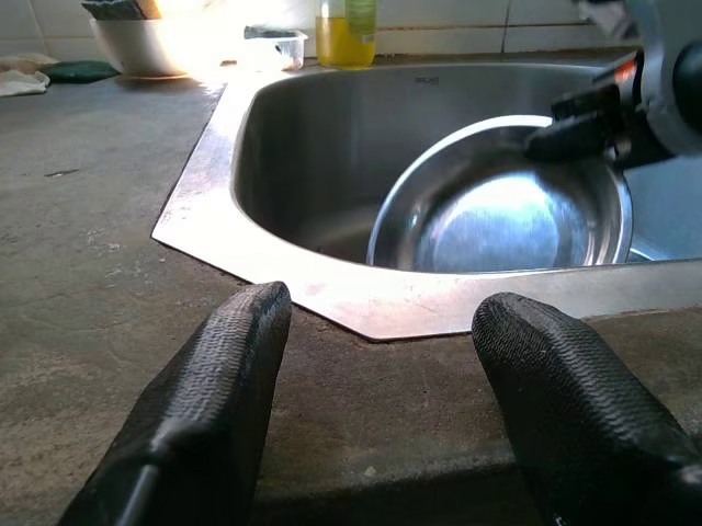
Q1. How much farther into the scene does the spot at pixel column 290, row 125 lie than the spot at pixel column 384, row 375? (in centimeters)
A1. 36.4

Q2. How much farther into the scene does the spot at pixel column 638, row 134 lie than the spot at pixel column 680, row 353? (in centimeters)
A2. 11.1

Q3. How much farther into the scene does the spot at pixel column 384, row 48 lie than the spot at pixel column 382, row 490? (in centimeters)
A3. 49.3

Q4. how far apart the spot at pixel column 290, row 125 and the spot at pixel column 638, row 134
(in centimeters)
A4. 33.7

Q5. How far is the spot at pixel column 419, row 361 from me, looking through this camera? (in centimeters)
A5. 11.2

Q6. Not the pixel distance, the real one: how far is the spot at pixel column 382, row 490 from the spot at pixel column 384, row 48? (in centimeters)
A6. 58.8

